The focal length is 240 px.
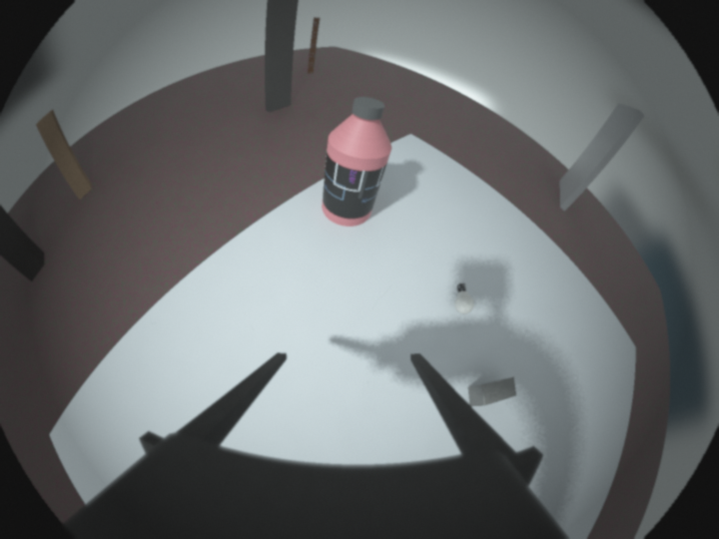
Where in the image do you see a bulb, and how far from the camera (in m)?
(463,299), 0.261 m

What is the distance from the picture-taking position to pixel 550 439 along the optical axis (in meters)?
0.20

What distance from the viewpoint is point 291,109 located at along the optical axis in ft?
5.97

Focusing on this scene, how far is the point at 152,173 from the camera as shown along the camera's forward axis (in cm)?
120.9

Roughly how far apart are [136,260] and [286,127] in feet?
4.71

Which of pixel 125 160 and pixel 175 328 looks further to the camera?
pixel 125 160

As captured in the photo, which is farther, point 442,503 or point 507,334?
point 507,334

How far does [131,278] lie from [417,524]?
1.44m

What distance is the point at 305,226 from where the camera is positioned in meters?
0.30

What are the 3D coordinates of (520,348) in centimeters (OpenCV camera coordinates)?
(21.7, 10.7, 26.6)

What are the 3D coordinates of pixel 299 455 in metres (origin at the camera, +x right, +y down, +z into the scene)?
(-0.056, 0.171, 0.173)

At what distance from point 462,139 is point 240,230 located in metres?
2.24

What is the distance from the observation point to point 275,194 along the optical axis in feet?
4.15

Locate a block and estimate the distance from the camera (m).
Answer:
[491,392], 0.204 m

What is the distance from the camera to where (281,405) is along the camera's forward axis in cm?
19.5

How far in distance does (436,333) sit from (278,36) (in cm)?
219.2

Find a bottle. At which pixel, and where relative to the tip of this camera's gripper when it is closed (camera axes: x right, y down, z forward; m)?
(356,164), offset (0.005, -0.165, 0.064)

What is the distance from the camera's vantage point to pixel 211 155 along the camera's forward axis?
1.36 m

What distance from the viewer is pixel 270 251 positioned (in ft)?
0.90
